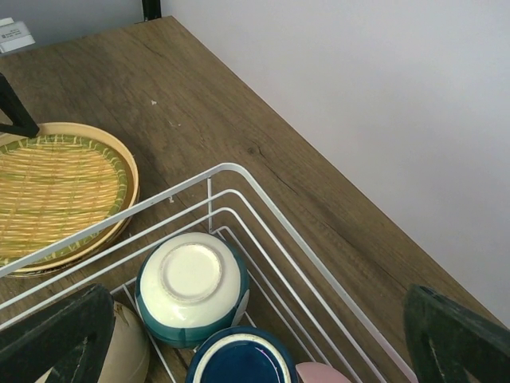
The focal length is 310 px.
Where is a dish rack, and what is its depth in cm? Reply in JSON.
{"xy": [276, 298], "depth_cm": 36.2}
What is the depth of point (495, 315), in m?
0.40
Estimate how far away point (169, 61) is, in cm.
56.5
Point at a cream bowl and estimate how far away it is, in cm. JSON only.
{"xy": [192, 294], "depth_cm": 27.3}
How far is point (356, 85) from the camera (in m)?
0.39
